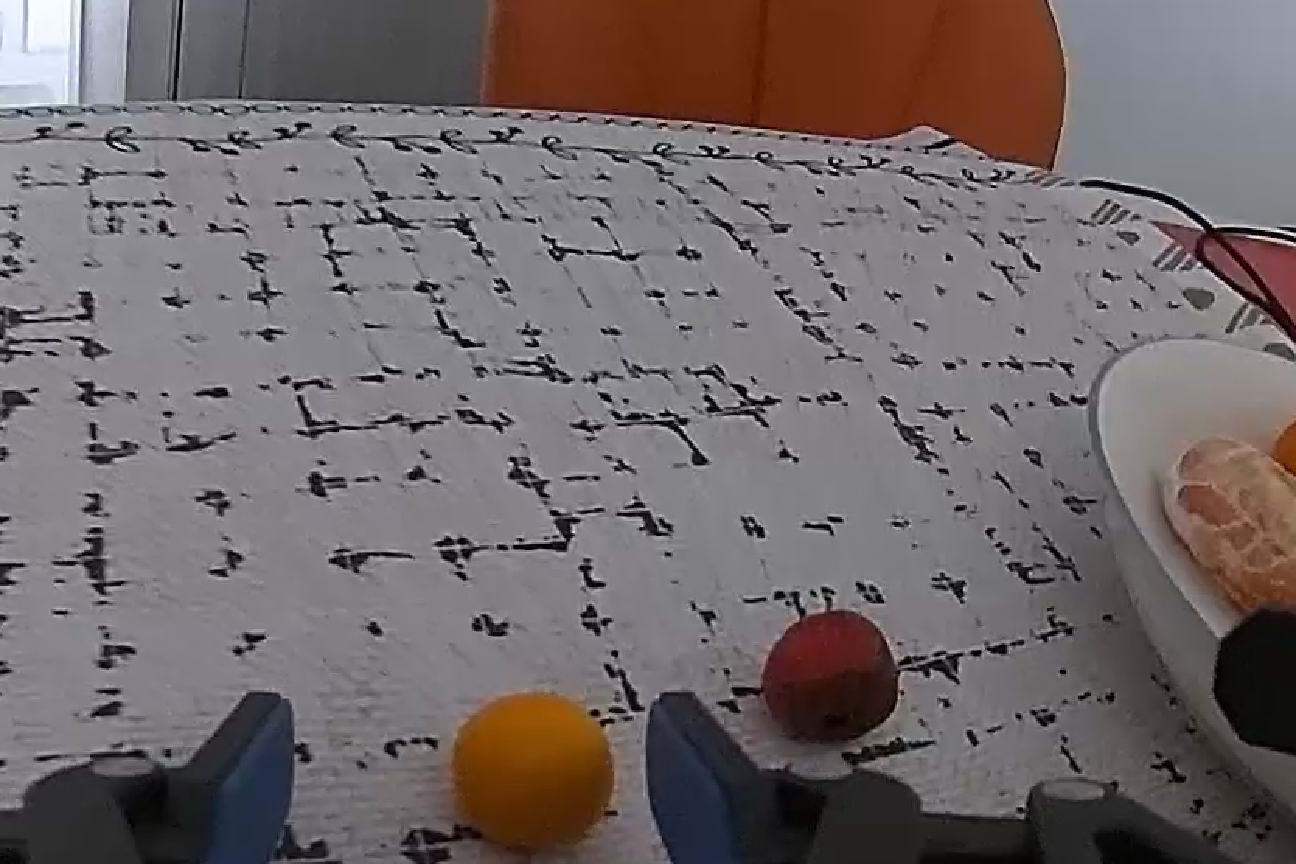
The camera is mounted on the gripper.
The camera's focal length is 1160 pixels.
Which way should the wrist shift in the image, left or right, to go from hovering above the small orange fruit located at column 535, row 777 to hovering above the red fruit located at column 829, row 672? Right
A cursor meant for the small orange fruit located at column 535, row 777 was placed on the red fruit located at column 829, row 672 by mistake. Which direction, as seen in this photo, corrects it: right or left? Left
